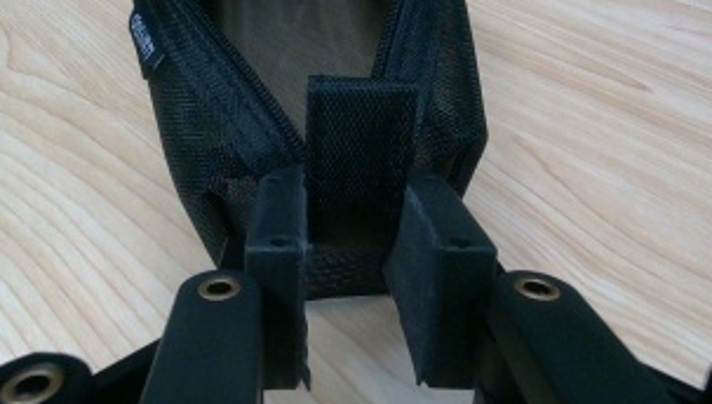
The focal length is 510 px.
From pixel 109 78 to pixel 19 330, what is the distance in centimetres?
11.3

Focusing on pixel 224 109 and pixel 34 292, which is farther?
pixel 34 292

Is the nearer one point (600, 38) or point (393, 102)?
point (393, 102)

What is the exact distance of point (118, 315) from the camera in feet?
0.475

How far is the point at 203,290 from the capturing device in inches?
2.75

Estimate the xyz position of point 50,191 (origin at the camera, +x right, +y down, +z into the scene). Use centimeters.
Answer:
(-10.9, -0.4, 17.1)

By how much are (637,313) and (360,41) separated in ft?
0.481

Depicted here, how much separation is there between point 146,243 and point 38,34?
142mm

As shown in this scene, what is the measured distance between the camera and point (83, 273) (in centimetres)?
15.2

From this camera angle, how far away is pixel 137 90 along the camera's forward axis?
0.669ft

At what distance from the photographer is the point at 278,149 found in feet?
0.310

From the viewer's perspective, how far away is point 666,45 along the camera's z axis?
230mm

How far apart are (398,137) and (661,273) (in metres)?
0.117

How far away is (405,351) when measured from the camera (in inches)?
5.66

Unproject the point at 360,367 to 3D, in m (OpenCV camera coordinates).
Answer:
(0.001, 0.045, 0.140)

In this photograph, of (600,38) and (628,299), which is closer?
(628,299)

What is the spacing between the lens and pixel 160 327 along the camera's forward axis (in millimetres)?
144
